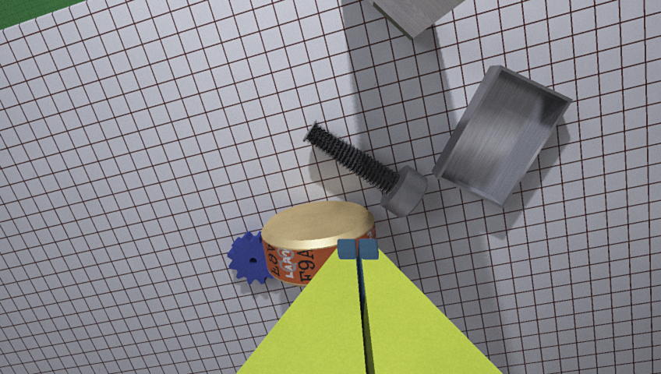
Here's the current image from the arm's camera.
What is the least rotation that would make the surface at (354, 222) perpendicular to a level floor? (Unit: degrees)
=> 0°
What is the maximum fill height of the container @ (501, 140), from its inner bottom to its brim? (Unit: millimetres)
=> 20 mm
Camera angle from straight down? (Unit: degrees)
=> 18°
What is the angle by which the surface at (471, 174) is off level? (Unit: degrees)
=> 0°
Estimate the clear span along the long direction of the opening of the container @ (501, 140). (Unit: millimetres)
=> 85 mm
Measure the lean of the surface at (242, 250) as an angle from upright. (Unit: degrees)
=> 90°
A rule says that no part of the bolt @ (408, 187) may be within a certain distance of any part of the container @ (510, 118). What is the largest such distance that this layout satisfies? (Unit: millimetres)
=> 7 mm
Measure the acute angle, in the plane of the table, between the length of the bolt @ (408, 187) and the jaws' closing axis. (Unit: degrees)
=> 32°
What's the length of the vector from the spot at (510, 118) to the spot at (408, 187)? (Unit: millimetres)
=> 98 mm
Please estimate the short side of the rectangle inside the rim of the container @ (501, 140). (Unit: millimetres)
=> 52 mm
